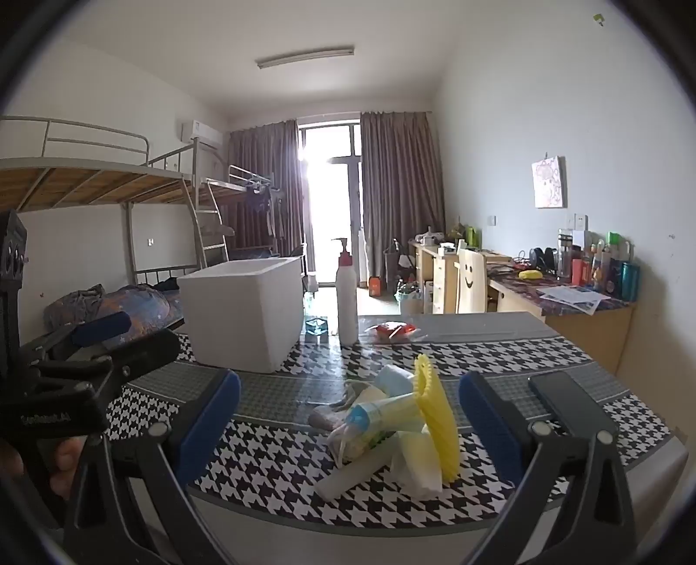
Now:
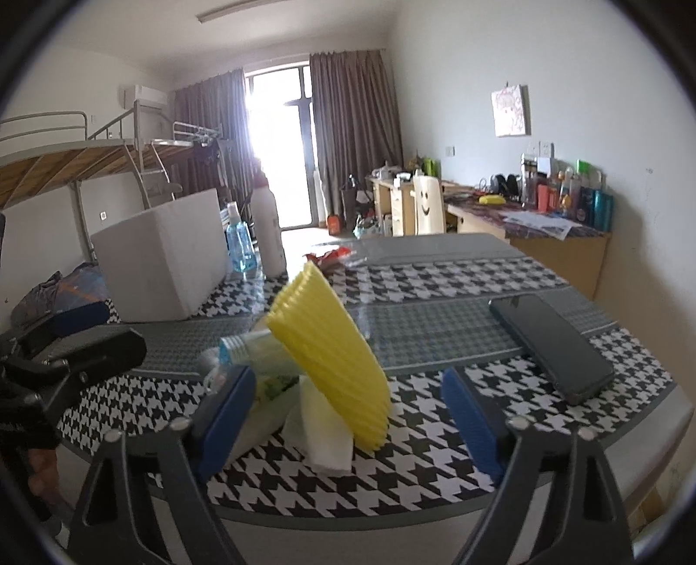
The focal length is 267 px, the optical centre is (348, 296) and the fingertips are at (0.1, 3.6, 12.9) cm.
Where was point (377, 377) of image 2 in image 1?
[455, 433]
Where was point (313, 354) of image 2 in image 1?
[438, 419]
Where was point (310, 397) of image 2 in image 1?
[409, 445]
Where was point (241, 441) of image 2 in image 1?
[352, 477]
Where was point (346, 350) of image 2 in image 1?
[447, 415]
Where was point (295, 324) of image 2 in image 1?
[431, 399]
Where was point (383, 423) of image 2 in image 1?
[457, 464]
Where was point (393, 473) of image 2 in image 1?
[462, 497]
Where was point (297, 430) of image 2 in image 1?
[401, 468]
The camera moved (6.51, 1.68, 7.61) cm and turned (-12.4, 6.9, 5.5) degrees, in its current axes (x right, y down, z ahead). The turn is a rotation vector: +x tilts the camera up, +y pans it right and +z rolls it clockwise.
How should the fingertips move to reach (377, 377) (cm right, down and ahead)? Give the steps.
In image 1: (455, 433)
Lens distortion: too large to triangulate
Depth by eye ≈ 17.3 cm
Right of the camera ≈ 2.0 cm
Down from the camera ≈ 5.5 cm
Offset = (right, down, depth) − fingertips = (2.0, 5.5, 17.3) − (0.1, 3.6, 12.9) = (1.9, 1.9, 4.4) cm
Between the fingers? no
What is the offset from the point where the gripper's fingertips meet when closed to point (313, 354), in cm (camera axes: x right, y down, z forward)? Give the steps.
In image 1: (438, 419)
Lens distortion: too large to triangulate
Depth by eye ≈ 12.5 cm
Right of the camera = (x − centre x) × depth ÷ focal length = (313 − 348) × 12.5 ÷ 267 = -1.6 cm
Down from the camera = (y − centre y) × depth ÷ focal length = (354 − 296) × 12.5 ÷ 267 = 2.7 cm
Offset = (right, down, depth) − fingertips = (-1.6, 2.7, 12.5) − (0.1, 3.6, 12.9) = (-1.7, -0.9, -0.4) cm
Between the fingers? yes
